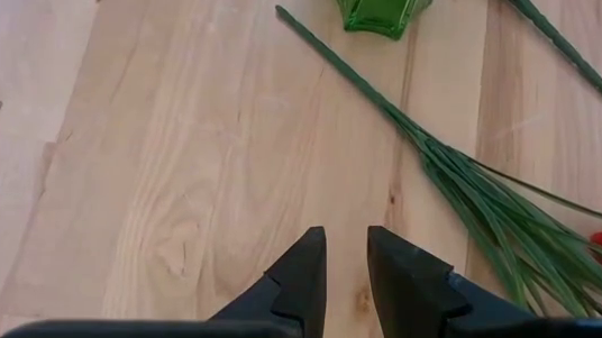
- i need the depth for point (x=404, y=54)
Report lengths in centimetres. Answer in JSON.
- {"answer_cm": 22.3}
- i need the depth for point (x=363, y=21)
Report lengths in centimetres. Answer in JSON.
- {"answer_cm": 22.1}
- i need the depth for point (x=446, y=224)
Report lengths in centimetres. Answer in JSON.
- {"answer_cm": 20.2}
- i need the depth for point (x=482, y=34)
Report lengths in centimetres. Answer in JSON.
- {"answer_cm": 22.8}
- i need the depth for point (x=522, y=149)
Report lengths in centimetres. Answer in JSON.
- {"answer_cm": 21.2}
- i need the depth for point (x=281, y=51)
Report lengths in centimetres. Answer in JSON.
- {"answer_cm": 22.2}
